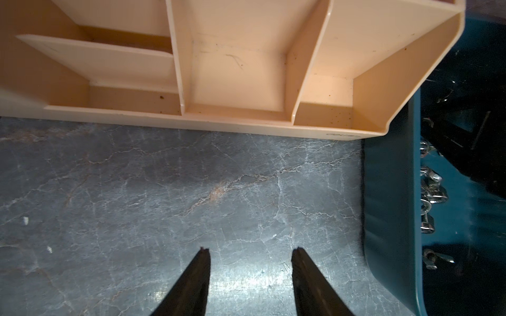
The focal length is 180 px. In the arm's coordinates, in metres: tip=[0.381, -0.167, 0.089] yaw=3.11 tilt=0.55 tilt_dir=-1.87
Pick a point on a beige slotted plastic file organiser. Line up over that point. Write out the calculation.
Beige slotted plastic file organiser: at (301, 68)
Going straight down, the gripper lands at: (238, 216)
Error right in the picture ~ 0.038 m
Error up in the picture ~ 0.108 m
Picture right, in the arm's axes = (cos(yaw), sin(yaw)) = (cos(3.11), sin(3.11)) = (-1.000, 0.032)
Picture up, in the arm's axes = (-sin(yaw), cos(yaw)) = (-0.032, -1.000)
Move = error right * picture right + error up * picture up = 0.038 * (-1.000, 0.032) + 0.108 * (-0.032, -1.000) = (-0.041, -0.107) m
Goal = tip + move = (0.381, -0.167) + (-0.041, -0.107) = (0.340, -0.274) m
Length of the move = sqrt((-0.041)**2 + (-0.107)**2) = 0.115 m
Lined up before the move (within 0.02 m)? 0.115 >= 0.02, so no
